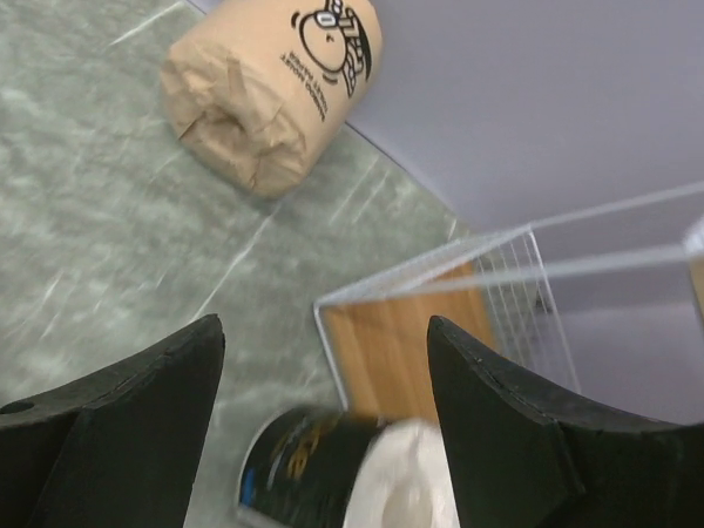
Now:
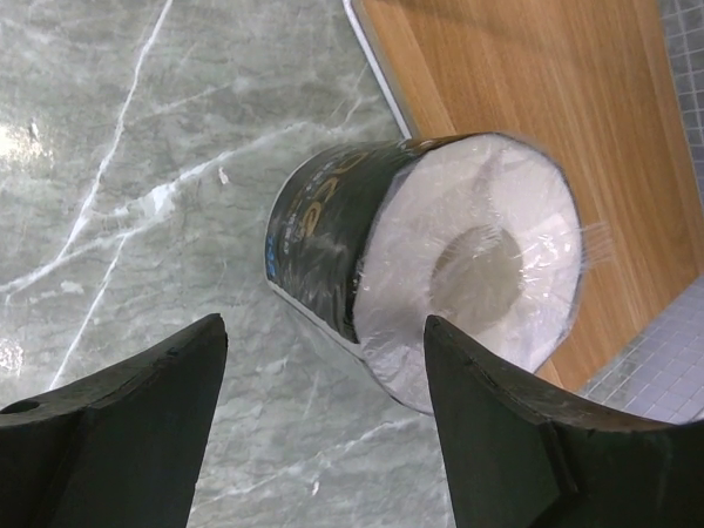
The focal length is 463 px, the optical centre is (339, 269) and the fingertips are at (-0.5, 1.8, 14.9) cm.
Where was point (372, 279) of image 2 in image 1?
[352, 513]
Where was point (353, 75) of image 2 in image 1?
[313, 356]
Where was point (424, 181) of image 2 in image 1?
[383, 449]
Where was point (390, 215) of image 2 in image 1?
[365, 471]
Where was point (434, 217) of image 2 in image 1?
[388, 473]
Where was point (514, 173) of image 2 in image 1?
[429, 445]
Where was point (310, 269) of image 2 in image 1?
[299, 502]
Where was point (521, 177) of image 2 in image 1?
[433, 448]
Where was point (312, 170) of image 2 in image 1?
[289, 425]
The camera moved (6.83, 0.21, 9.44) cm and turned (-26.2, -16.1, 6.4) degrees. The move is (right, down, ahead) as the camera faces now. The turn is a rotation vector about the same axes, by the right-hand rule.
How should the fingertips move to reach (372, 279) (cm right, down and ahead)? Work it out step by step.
Match in image 1: (352, 513)
Lens distortion: small
Corrected for the turn = (352, 513) rotated by (26.2, 16.1, -6.4) degrees = (494, 277)
Disparity in x = 494 - 372 = 122 px
Pixels from centre = 494 - 339 = 155 px
Depth = (focal length * move right - pixels from centre * move ahead) / disparity = (463 * 6.83 - 155 * 9.44) / 122 = (3162.29 - 1463.2) / 122 = 1699.09 / 122 = 13.9 cm
Right of the camera = (x - centre x) * depth / focal length = (372 - 339) * 13.9 / 463 = 1.0 cm
Down from the camera = (y - centre y) * depth / focal length = (279 - 269) * 13.9 / 463 = 0.3 cm
From the fingertips = (right, down, depth) - fingertips = (1.0, 0.3, 13.9) - (-0.5, 1.8, 14.9) = (1.5, -1.5, -1.0) cm
Between the fingers? maybe
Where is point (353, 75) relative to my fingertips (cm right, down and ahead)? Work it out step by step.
Match in image 1: (313, 356)
Lens distortion: small
Corrected for the turn = (313, 356) rotated by (26.2, 16.1, -6.4) degrees = (446, 133)
Disparity in x = 446 - 353 = 93 px
Pixels from centre = 446 - 339 = 107 px
Depth = (focal length * move right - pixels from centre * move ahead) / disparity = (463 * 6.83 - 107 * 9.44) / 93 = (3162.29 - 1010.08) / 93 = 2152.21 / 93 = 23.1 cm
Right of the camera = (x - centre x) * depth / focal length = (353 - 339) * 23.1 / 463 = 0.7 cm
Down from the camera = (y - centre y) * depth / focal length = (75 - 269) * 23.1 / 463 = -9.7 cm
From the fingertips = (right, down, depth) - fingertips = (0.7, -9.7, 23.1) - (-0.5, 1.8, 14.9) = (1.2, -11.5, 8.2) cm
Between the fingers? no
